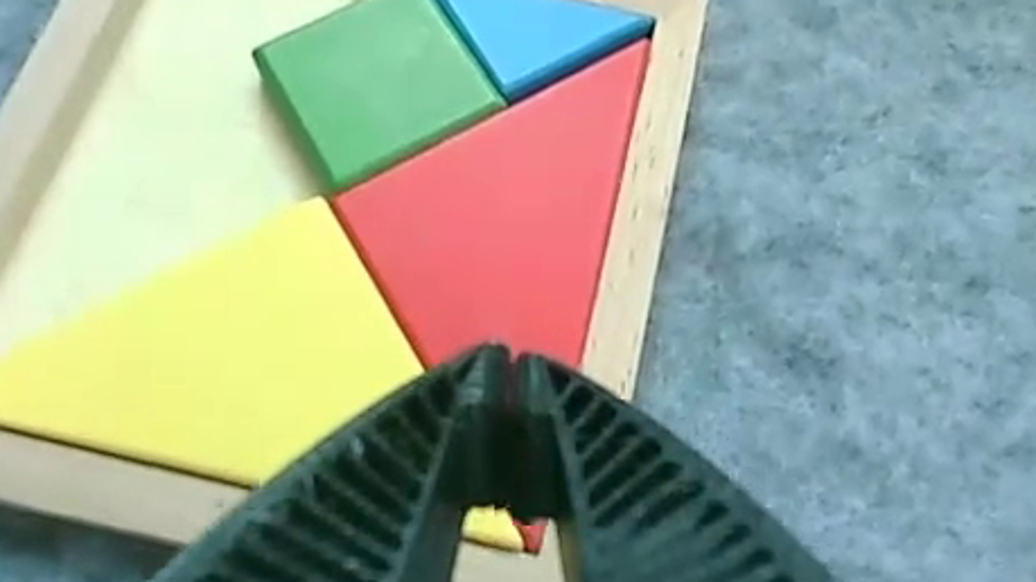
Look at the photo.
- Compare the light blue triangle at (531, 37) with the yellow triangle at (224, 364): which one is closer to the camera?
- The yellow triangle
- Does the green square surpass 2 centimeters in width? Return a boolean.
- True
